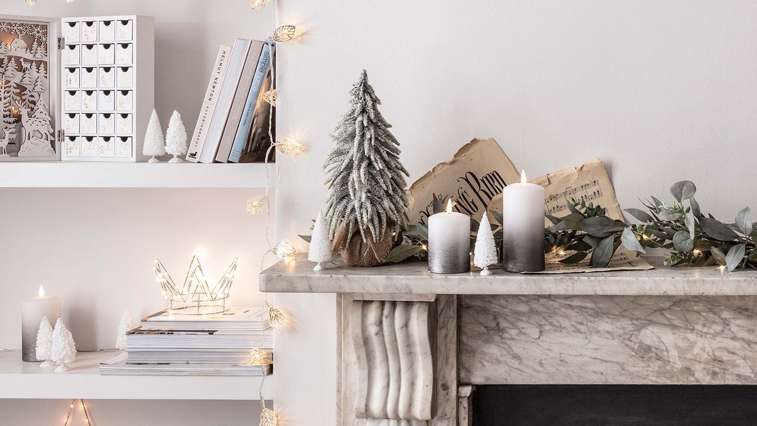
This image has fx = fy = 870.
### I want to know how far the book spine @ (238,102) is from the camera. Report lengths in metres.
1.73

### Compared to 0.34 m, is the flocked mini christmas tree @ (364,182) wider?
no

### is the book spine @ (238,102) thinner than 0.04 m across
yes

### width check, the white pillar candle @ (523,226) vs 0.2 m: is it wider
no

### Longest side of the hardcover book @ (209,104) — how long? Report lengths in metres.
0.24

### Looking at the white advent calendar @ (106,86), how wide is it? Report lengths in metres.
0.19

